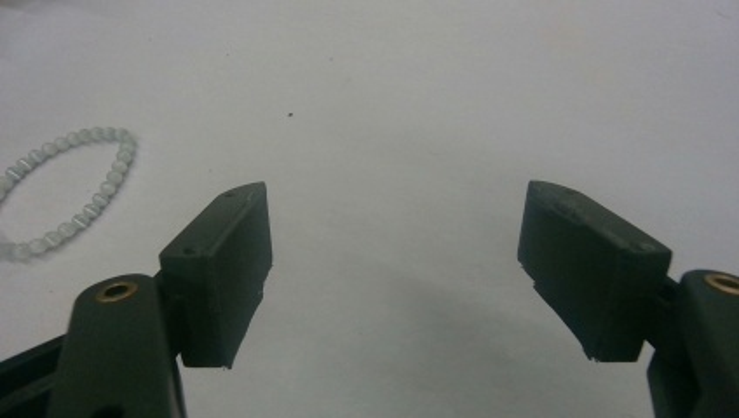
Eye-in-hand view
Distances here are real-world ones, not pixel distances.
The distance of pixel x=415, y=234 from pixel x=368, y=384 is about 58 mm.
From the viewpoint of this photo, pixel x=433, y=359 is 127 mm away.
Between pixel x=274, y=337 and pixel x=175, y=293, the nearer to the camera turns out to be pixel x=175, y=293.
